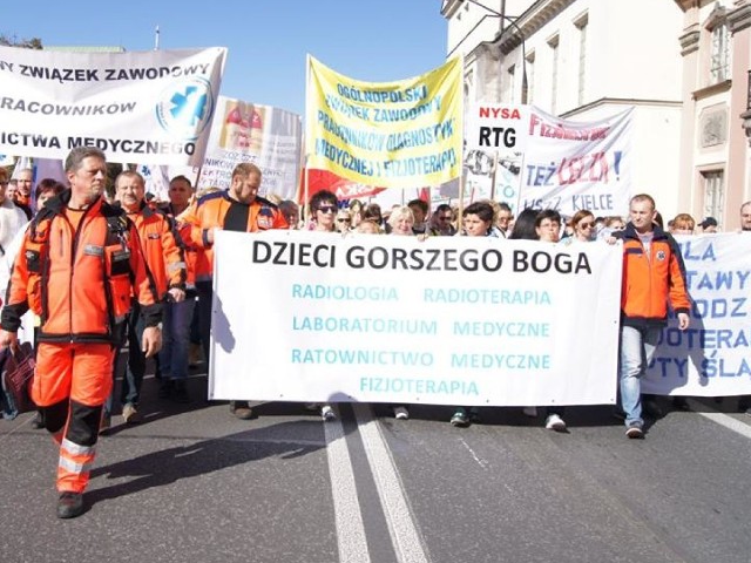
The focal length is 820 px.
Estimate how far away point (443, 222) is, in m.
8.969
